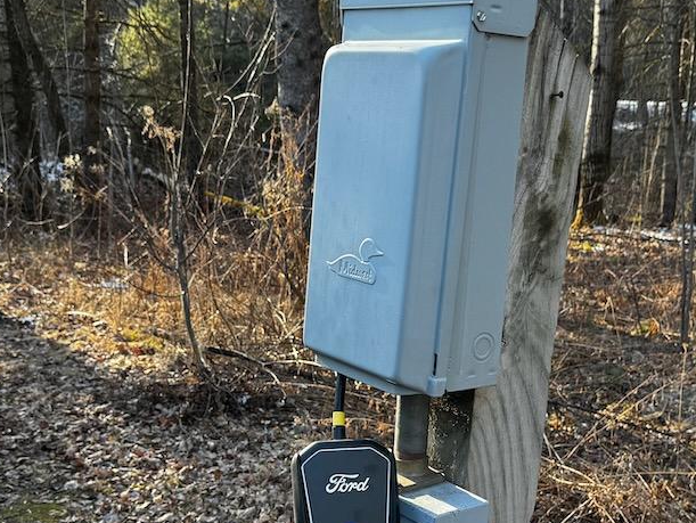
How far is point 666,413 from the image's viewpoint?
4887mm

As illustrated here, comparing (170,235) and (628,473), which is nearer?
(628,473)

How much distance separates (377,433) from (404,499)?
10.2 ft

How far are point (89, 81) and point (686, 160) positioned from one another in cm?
798

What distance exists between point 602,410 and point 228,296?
232cm

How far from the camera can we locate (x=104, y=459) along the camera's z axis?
14.8 feet

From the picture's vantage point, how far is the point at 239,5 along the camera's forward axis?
42.8ft

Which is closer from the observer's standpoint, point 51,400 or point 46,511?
point 46,511

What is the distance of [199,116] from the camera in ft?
31.3

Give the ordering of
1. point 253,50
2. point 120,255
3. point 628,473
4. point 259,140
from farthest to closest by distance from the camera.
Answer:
1. point 253,50
2. point 120,255
3. point 259,140
4. point 628,473

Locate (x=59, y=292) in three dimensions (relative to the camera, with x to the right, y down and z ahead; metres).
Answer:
(-2.31, 0.27, 7.86)

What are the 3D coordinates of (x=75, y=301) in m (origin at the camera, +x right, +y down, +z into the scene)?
(-2.07, 0.32, 7.42)

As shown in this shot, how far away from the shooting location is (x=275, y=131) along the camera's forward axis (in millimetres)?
6168

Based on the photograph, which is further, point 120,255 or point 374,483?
point 120,255

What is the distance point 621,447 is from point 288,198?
2354mm

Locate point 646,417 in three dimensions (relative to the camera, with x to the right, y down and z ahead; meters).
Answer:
(1.52, 0.79, 4.67)

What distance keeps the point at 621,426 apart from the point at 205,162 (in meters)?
3.09

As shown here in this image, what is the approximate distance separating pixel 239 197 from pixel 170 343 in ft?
5.81

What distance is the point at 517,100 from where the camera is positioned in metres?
1.14

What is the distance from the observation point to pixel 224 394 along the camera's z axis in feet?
16.4

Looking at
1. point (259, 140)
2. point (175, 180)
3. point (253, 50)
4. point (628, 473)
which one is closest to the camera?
point (628, 473)

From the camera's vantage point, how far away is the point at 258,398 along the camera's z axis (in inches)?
199

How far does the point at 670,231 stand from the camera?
10.3m
